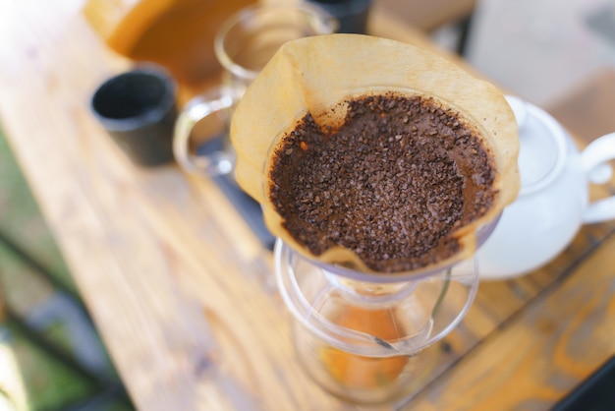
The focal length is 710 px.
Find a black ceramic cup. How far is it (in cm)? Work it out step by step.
Position in the image: (139, 113)
Edge pixels: (125, 73), (156, 164)
Span in pixels = sqrt((156 - 125)**2 + (164 - 73)**2) = 96 px
Actual span ~ 7.3 cm
Distance = focal length * actual span / span in pixels = 710 * 7.3 / 96 = 54.0 cm
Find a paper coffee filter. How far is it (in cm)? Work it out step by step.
Position in the image: (361, 76)
Edge pixels: (237, 107), (514, 119)
Span in pixels = sqrt((514 - 237)**2 + (119 - 107)**2) = 277 px
Actual span ~ 13.7 cm
Distance = focal length * actual span / span in pixels = 710 * 13.7 / 277 = 35.1 cm
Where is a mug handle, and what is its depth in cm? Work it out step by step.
Position in the image: (186, 129)
Edge pixels: (199, 173), (205, 91)
Span in pixels = sqrt((205 - 199)**2 + (173 - 91)**2) = 82 px
Actual span ~ 5.8 cm
Distance = focal length * actual span / span in pixels = 710 * 5.8 / 82 = 50.2 cm
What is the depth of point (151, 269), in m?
0.496
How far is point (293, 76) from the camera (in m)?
0.355
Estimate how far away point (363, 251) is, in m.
0.340
